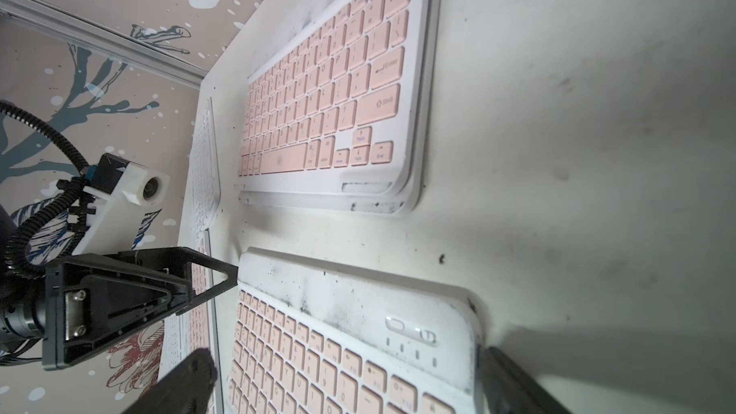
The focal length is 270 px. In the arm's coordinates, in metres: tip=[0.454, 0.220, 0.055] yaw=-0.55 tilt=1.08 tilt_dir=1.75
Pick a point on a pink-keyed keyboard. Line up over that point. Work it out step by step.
Pink-keyed keyboard: at (330, 127)
Where the gripper would land: (412, 348)
Gap right in the image ≈ -0.049 m
Gap up in the image ≈ 0.114 m
Image right, in the arm's axes = (cos(yaw), sin(yaw)) = (cos(-0.55), sin(-0.55)) = (0.853, -0.523)
Image up, in the arm's axes = (-sin(yaw), cos(yaw)) = (0.523, 0.853)
Move = gap right × image right + gap up × image up = -0.049 × (0.853, -0.523) + 0.114 × (0.523, 0.853) = (0.018, 0.123) m
New position = tip + move = (0.454, 0.220) + (0.018, 0.123) = (0.472, 0.343) m
Length of the move = √(0.018² + 0.123²) = 0.124 m
Already lined up (within 0.02 m)? 0.124 ≥ 0.02, so no
